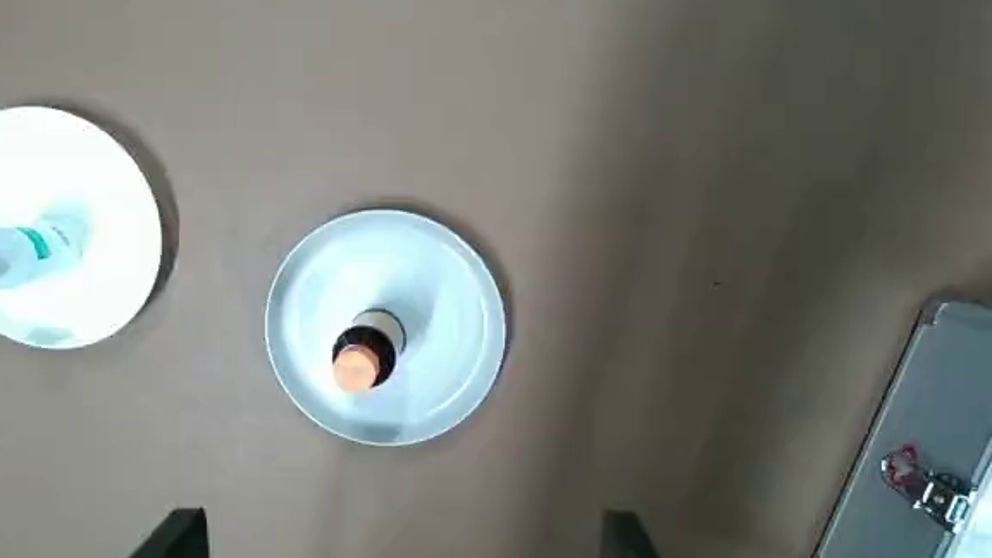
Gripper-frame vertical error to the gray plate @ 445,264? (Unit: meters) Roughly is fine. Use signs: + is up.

0.04

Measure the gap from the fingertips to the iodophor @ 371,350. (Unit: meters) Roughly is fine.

0.29

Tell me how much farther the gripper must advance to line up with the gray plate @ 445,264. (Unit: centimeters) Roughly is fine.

36

